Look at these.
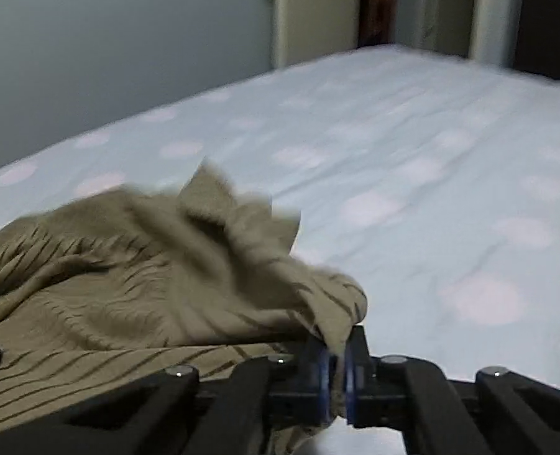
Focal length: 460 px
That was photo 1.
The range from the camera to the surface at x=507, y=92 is 3.3 ft.
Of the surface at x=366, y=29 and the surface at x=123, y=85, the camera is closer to the surface at x=123, y=85.
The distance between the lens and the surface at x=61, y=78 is 4.4 ft.
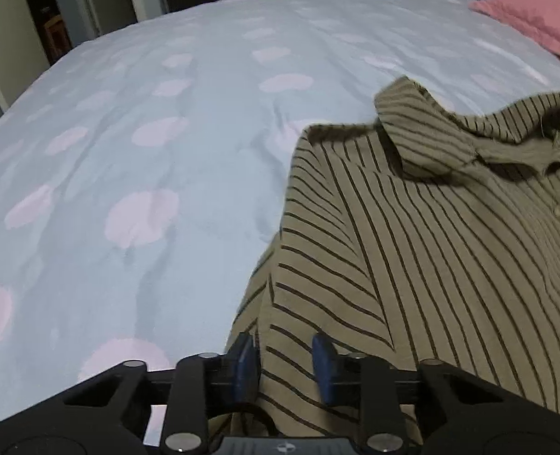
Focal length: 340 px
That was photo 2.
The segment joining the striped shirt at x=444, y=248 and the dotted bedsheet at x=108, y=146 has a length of 1.2 ft.
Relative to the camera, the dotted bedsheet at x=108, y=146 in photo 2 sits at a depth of 1.2 ft.
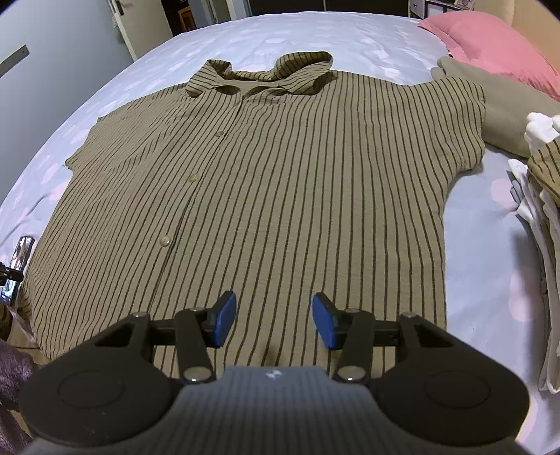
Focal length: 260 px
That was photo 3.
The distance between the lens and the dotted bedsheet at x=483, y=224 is 0.8 ft.
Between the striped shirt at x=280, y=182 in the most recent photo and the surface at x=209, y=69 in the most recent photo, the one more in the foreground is the striped shirt at x=280, y=182 in the most recent photo.
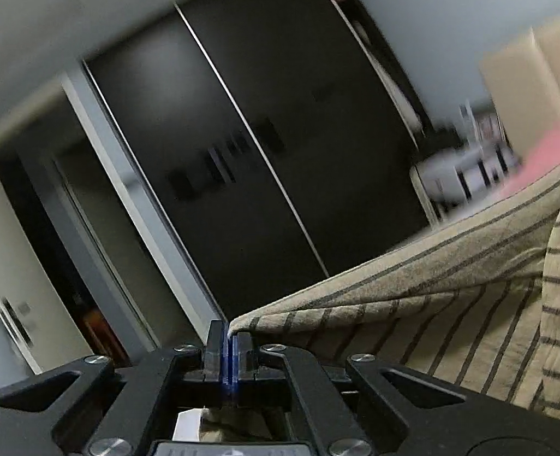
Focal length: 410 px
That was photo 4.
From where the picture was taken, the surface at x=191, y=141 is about 7.2 ft away.
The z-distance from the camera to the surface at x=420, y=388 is 0.3 ft.
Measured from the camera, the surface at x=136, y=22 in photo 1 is 4.8 ft away.
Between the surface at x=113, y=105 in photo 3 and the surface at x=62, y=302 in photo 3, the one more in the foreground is the surface at x=62, y=302 in photo 3.
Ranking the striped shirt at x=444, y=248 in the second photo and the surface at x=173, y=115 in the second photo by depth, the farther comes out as the surface at x=173, y=115 in the second photo.
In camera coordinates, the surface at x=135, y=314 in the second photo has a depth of 0.7 ft.
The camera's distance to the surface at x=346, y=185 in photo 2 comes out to 0.9 ft.
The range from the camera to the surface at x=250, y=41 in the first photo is 6.1 ft.
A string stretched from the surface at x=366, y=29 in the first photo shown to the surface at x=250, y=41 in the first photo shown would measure 4.8 ft.
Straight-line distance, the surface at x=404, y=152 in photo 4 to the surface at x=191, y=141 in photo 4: 3.9 ft.
